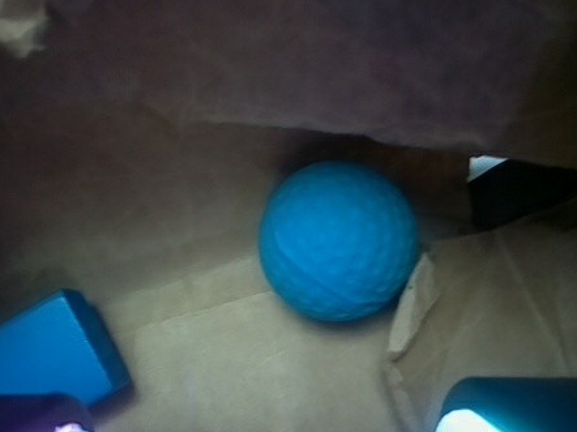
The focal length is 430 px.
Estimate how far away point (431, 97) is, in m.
0.072
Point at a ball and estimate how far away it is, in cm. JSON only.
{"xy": [337, 248], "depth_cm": 9.3}
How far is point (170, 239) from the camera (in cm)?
12.4
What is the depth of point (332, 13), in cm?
6.5
